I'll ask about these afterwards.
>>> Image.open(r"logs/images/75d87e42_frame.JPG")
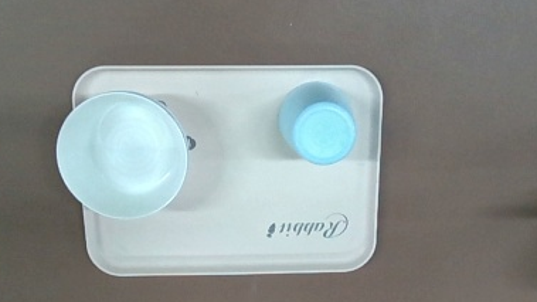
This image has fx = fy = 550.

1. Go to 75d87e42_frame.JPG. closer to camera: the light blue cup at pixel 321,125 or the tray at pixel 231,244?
The light blue cup.
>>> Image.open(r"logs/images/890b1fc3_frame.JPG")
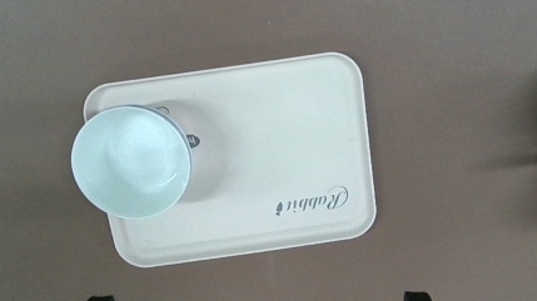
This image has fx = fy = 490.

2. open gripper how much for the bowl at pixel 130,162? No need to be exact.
Around 12cm.
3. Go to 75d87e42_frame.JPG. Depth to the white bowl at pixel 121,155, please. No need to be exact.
Around 54cm.
